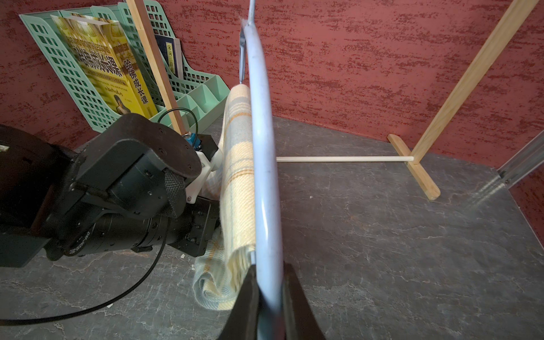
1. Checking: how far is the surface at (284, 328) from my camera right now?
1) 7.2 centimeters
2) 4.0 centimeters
1)
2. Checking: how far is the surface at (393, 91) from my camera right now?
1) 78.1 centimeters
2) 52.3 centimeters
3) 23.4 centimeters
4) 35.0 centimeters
2)
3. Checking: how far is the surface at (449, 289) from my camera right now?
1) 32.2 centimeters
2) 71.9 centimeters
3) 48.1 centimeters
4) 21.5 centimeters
1)
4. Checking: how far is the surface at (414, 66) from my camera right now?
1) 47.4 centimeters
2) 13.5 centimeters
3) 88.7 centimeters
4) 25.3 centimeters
1)
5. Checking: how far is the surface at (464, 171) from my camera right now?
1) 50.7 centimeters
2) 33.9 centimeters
1)
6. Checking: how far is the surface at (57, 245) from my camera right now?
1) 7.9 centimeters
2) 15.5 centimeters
2)
